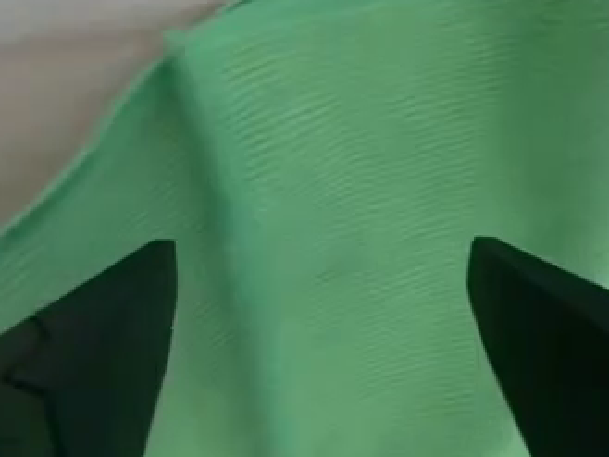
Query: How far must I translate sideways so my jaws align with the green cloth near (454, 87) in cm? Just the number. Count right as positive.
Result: +3.4
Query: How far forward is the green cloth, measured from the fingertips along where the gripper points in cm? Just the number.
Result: 4.5
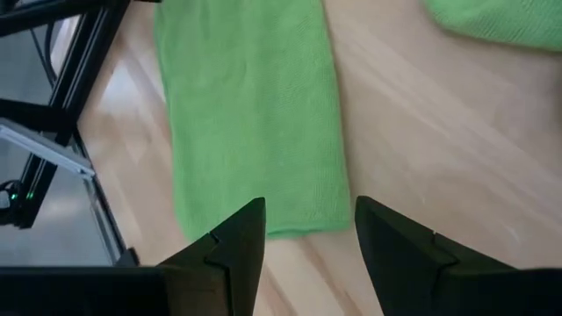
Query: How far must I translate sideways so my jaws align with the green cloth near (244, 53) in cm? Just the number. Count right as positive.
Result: -4.6
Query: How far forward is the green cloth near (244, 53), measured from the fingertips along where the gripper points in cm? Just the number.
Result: 18.7
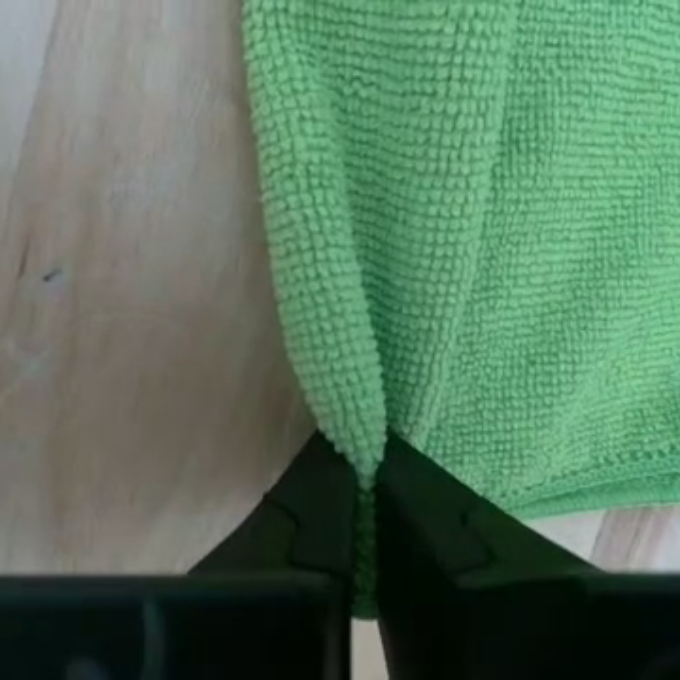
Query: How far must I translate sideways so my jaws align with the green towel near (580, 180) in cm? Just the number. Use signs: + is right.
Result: +4.2
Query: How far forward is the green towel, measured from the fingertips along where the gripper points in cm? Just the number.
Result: 2.1
